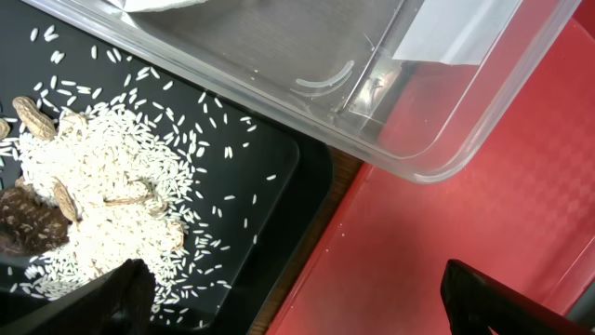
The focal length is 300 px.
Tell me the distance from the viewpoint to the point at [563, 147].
Depth: 25.8 centimeters.
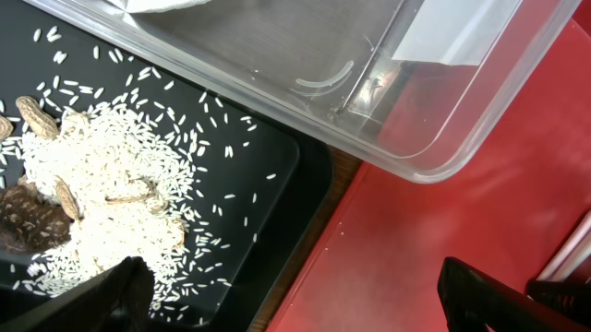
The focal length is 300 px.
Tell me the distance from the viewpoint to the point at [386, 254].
Depth: 24.9 centimeters.
